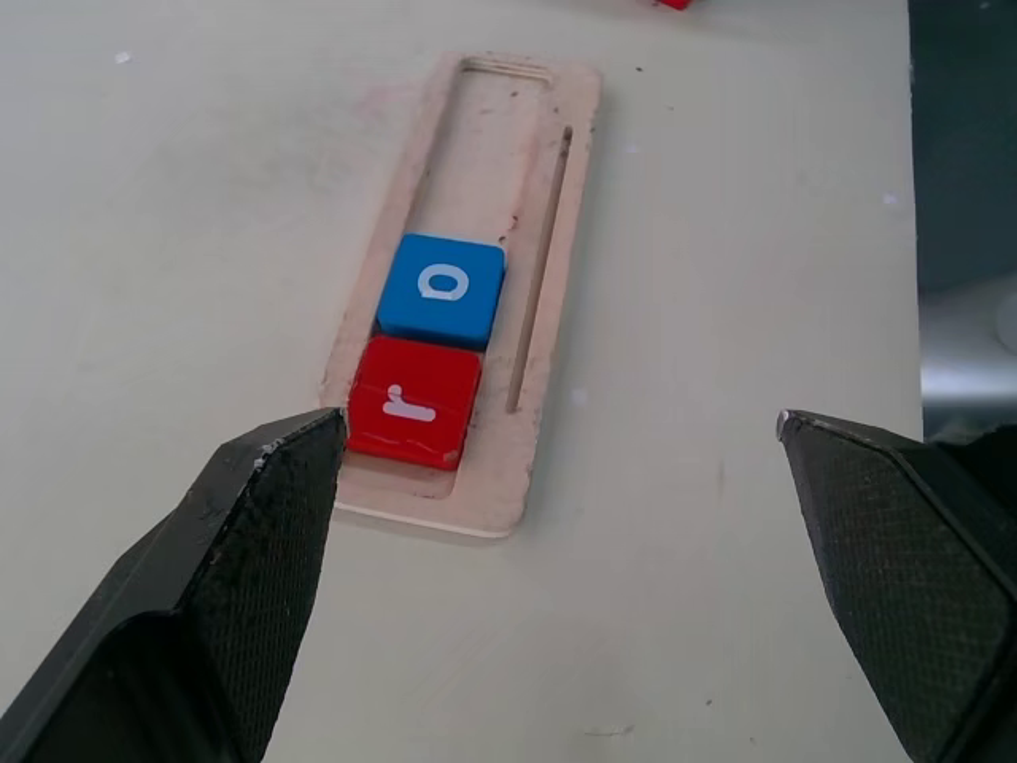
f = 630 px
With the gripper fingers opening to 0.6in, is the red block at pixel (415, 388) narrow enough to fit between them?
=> No.
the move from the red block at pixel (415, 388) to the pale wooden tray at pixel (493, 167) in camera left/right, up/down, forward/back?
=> 0.8in right; 2.9in up; 1.6in forward.
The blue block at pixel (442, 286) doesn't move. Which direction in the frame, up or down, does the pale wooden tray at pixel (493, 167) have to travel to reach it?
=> Down.
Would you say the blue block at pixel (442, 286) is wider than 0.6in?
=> Yes.
